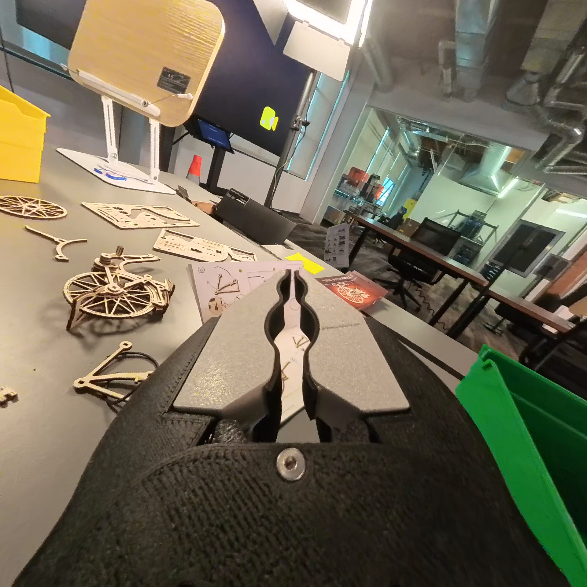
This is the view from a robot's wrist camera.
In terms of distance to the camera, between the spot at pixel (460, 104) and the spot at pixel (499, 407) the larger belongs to the spot at pixel (460, 104).
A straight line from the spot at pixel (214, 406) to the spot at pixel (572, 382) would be 215.1 centimetres long.
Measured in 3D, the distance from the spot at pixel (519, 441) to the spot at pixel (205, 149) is 341.1 centimetres.
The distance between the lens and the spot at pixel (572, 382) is 140.4 centimetres.
